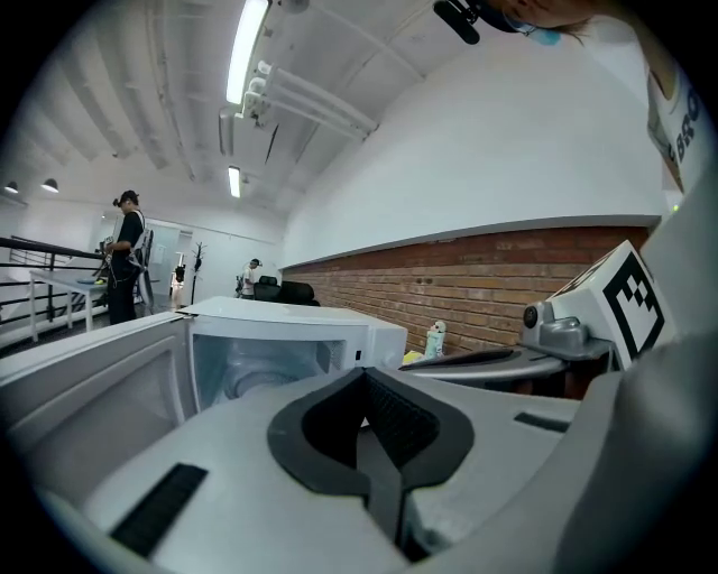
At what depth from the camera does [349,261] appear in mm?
1682

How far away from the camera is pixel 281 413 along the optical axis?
0.171ft

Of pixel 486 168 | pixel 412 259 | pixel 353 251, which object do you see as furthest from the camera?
pixel 353 251

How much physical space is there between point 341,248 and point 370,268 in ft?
1.27

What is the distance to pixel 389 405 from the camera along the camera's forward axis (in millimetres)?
74

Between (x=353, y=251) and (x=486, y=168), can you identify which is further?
(x=353, y=251)

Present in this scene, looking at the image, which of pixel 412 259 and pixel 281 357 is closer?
pixel 281 357

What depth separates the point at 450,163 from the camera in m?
0.75

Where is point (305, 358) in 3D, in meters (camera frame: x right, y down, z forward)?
(-0.191, 0.260, 0.550)

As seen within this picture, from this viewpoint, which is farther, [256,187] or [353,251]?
[256,187]

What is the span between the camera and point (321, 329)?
31.4 centimetres

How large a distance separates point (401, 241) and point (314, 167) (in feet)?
8.57

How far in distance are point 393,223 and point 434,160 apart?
472 millimetres

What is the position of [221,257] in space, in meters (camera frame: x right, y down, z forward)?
(-3.501, -0.672, 3.562)

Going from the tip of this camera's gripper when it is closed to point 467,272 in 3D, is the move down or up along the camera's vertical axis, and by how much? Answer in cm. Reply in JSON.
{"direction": "up", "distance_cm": 10.9}

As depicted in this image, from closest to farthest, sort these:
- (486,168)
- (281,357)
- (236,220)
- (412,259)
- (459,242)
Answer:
(281,357), (486,168), (459,242), (412,259), (236,220)

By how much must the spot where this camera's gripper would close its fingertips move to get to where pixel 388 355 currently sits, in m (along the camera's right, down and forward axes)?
(0.055, 0.107, 0.247)

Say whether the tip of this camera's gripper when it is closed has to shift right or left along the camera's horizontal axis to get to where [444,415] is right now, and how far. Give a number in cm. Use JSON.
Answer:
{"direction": "right", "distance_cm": 2.2}

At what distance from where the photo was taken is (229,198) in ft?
11.62

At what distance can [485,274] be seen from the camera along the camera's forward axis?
27.65 inches

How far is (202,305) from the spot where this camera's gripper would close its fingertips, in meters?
0.35

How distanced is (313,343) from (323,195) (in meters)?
2.34

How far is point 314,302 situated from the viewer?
1.65 m

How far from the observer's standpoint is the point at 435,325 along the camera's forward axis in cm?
75.6

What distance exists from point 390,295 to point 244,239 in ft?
14.44

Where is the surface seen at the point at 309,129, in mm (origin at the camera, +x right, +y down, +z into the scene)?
(-710, -2142, 1813)

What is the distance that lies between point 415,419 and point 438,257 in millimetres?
988
